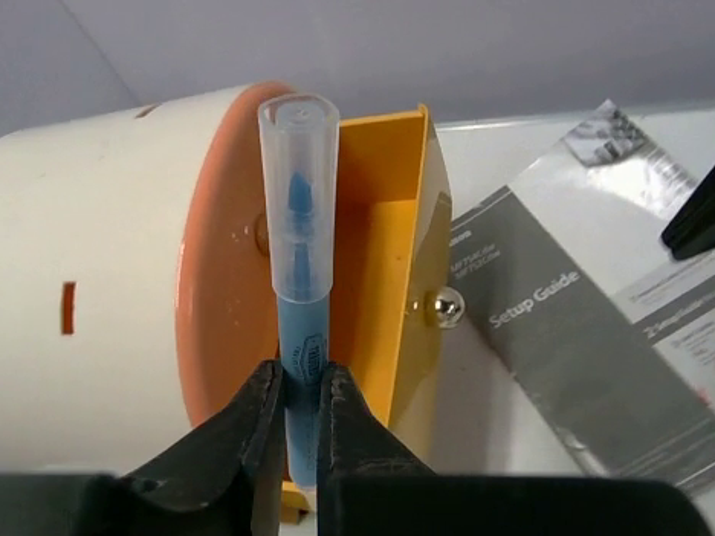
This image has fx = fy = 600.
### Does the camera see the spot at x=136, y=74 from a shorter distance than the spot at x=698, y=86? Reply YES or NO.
NO

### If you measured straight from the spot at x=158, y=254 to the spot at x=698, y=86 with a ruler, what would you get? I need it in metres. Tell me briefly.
The estimated distance from the spot at x=698, y=86 to the spot at x=158, y=254 is 0.499 m.

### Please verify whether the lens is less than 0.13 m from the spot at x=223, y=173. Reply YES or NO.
NO

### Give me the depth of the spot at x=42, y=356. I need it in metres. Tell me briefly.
The spot at x=42, y=356 is at a depth of 0.249 m.

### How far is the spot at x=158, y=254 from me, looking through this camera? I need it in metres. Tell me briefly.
The camera is separated from the spot at x=158, y=254 by 0.233 m.

